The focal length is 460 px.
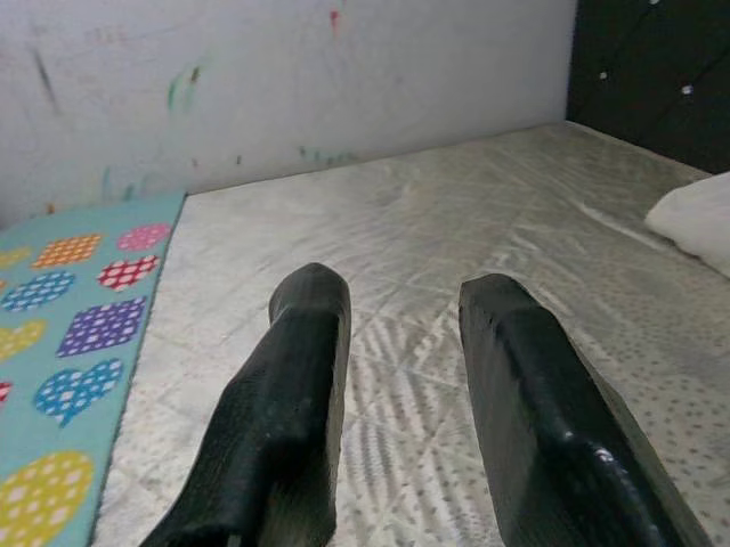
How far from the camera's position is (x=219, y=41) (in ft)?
3.71

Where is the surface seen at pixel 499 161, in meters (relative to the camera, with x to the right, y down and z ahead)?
(0.346, -0.278, 1.213)

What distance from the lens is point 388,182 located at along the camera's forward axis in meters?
1.18

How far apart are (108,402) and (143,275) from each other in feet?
1.11

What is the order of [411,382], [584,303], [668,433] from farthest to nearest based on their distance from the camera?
1. [584,303]
2. [411,382]
3. [668,433]

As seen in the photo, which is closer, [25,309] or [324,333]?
[324,333]

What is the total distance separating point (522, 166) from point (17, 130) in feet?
4.03

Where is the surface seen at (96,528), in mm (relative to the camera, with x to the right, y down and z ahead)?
(-286, 276, 497)

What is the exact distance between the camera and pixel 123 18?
1065mm

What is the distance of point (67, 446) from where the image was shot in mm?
592

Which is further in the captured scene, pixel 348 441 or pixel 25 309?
pixel 25 309

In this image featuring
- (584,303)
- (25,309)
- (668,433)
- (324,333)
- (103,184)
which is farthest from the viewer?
(103,184)

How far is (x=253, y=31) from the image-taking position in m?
1.14

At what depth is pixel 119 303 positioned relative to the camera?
0.85m

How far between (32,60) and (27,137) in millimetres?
179

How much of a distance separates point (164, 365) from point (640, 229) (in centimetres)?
86.1

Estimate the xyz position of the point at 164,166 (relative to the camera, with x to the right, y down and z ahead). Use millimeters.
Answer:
(-533, -269, 1238)

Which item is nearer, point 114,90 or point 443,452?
point 443,452

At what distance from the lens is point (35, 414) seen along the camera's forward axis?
64.4 centimetres

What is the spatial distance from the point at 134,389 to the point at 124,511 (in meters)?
0.20

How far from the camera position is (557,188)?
1.05 m

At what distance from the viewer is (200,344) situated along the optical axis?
73.3 centimetres

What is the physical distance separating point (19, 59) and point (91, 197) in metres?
0.34
